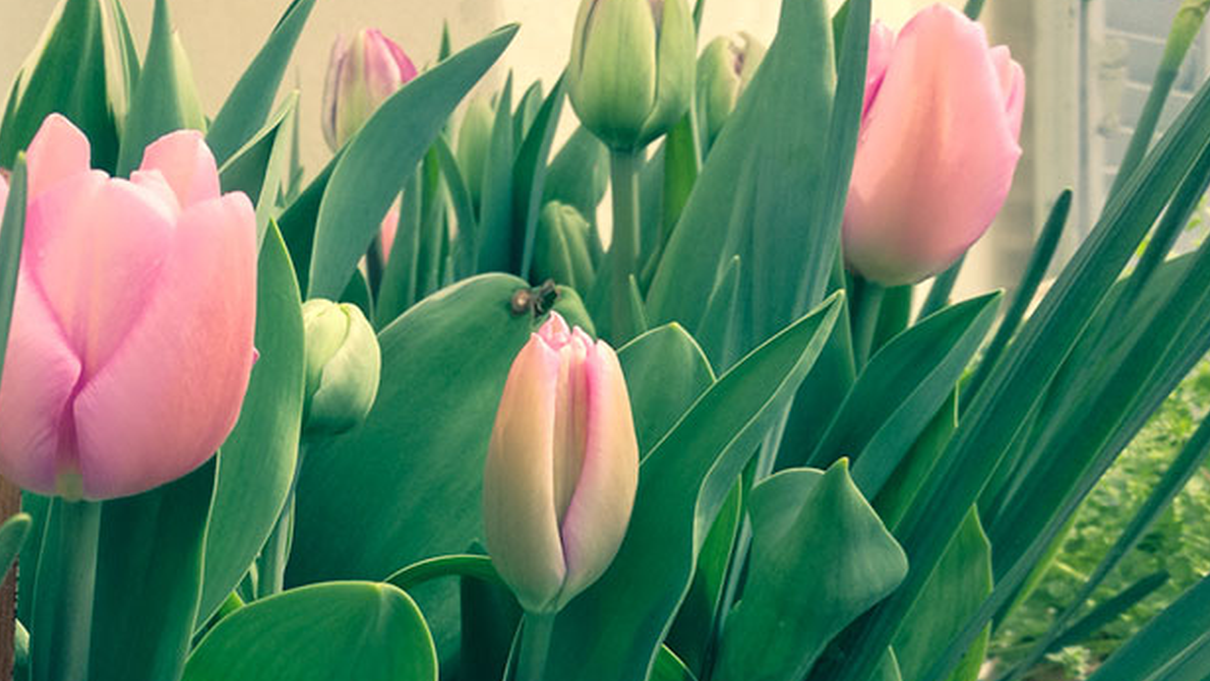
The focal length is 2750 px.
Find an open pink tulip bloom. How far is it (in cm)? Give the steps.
Position in the image: (99, 311)
Endpoints: (38, 132), (156, 483)
Size in the image = √((156 - 38)² + (483 - 132)²) = 370 px
Actual size ≈ 6.0 cm
Distance from the camera = focal length × actual size / size in the image = 2750 × 6.0 / 370 = 44.6 cm
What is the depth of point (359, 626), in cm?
50.6
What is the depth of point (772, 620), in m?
0.602
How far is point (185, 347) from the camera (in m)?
0.442
